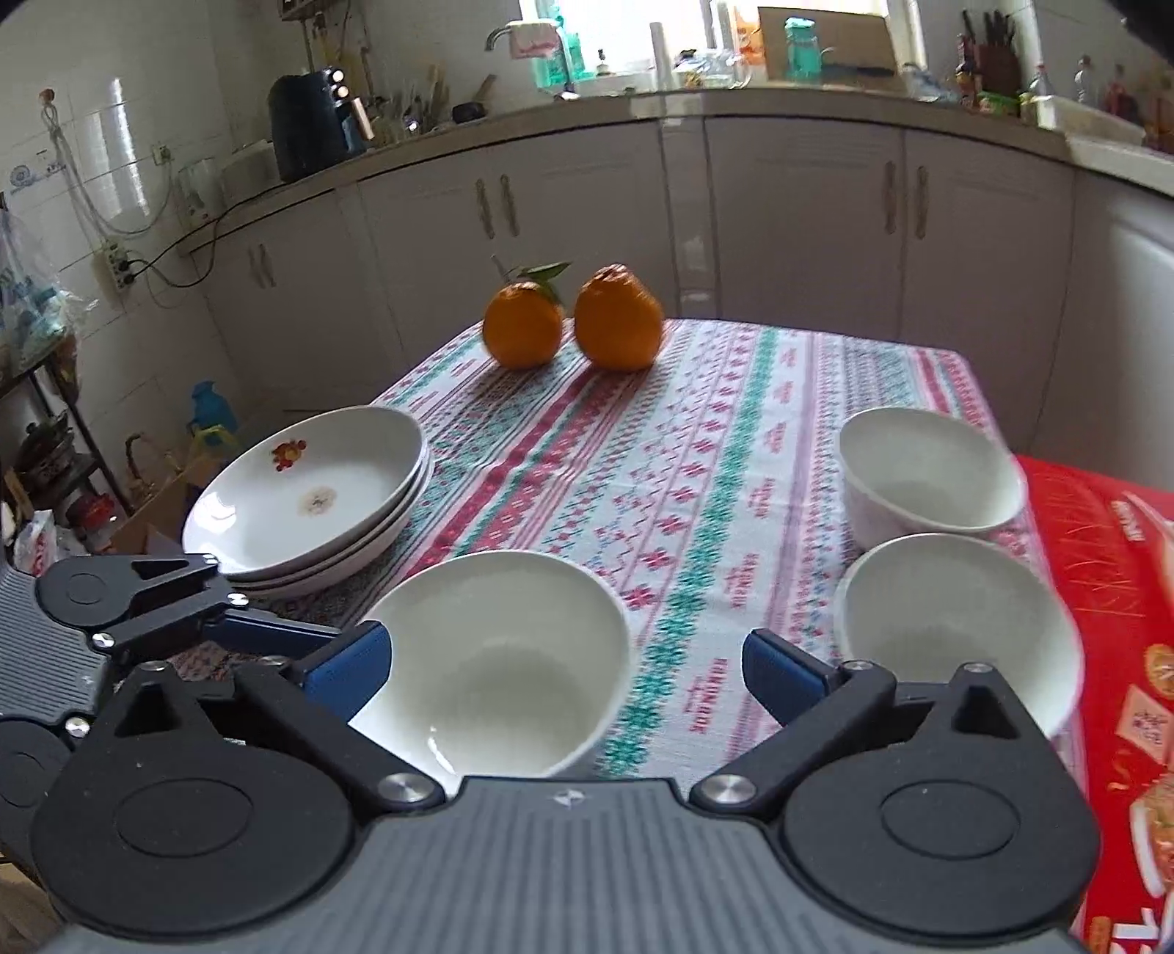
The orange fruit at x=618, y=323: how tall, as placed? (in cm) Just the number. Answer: 8.4
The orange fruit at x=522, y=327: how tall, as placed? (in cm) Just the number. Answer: 7.6
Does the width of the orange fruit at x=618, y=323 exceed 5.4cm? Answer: Yes.
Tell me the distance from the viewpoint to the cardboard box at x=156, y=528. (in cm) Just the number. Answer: 89.1
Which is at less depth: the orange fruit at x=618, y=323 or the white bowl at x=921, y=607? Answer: white bowl
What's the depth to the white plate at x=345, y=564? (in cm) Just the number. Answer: 28.0
